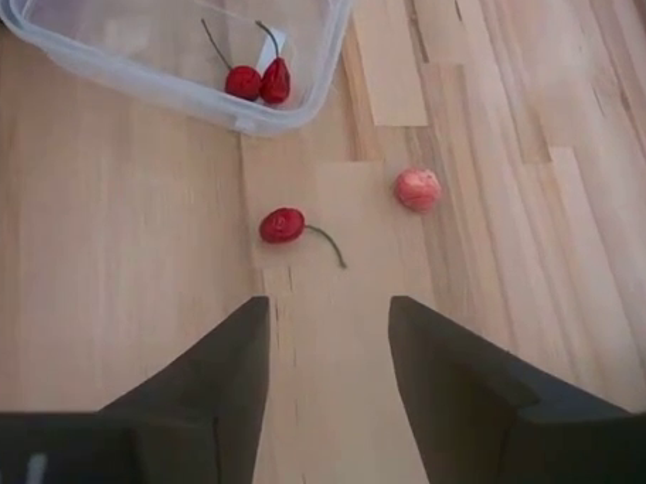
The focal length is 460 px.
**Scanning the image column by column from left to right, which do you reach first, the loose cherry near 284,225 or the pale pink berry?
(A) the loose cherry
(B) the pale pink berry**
A

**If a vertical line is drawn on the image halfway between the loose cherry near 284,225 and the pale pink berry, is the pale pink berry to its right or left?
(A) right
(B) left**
A

